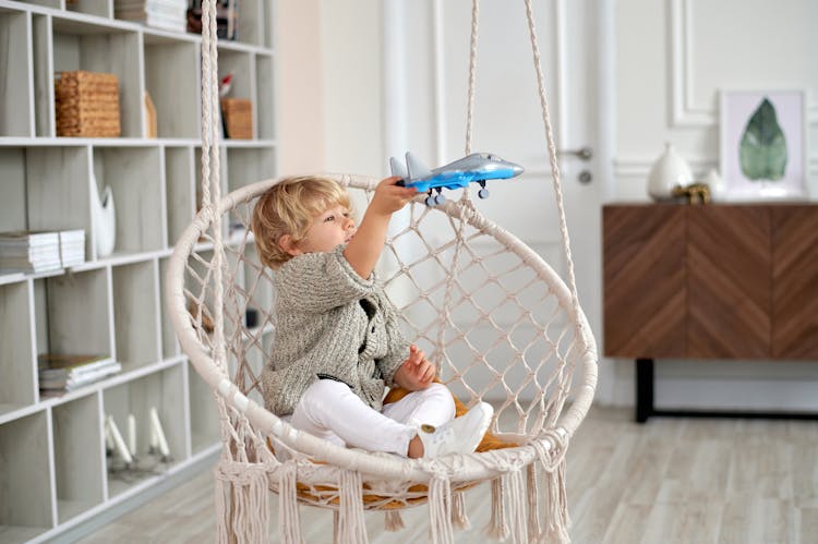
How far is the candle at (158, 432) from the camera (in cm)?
333.2
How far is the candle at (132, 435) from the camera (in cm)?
329.3
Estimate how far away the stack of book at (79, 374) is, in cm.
292.4
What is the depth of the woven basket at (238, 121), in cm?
375.0
